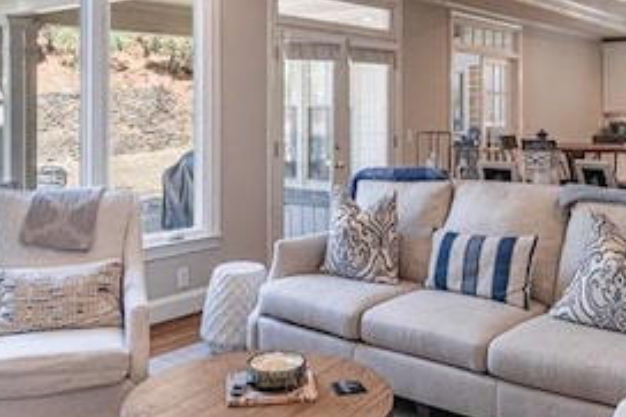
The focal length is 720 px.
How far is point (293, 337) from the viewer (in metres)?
3.56

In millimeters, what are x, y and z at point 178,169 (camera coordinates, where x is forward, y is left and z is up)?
(4982, 913, 281)

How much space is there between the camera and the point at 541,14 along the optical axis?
335 inches

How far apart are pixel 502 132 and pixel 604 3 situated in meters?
2.00

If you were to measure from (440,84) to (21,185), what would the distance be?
4.45 m

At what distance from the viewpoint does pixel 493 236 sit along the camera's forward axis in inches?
134

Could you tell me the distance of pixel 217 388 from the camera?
2.41 meters

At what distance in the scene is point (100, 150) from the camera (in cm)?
442

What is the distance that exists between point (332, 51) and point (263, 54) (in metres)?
0.85

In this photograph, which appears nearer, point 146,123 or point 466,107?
point 146,123

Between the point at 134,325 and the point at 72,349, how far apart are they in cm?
24

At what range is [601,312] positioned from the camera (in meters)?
2.82

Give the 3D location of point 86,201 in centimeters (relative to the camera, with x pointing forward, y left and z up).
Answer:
(351, 108, 4)

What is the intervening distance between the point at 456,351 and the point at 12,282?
1.90 metres

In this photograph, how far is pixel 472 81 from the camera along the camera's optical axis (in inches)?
319

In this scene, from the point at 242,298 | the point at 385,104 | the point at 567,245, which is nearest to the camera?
the point at 567,245

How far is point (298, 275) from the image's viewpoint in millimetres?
3813

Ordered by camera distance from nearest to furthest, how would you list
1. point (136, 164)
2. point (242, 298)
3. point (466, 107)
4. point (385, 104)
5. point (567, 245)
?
point (567, 245), point (242, 298), point (136, 164), point (385, 104), point (466, 107)

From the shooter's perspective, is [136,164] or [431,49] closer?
[136,164]

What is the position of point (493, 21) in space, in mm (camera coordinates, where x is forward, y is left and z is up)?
(8207, -2140, 2208)

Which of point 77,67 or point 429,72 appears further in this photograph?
point 429,72

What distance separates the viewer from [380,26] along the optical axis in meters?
6.45

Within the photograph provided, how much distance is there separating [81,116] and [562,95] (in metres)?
7.47
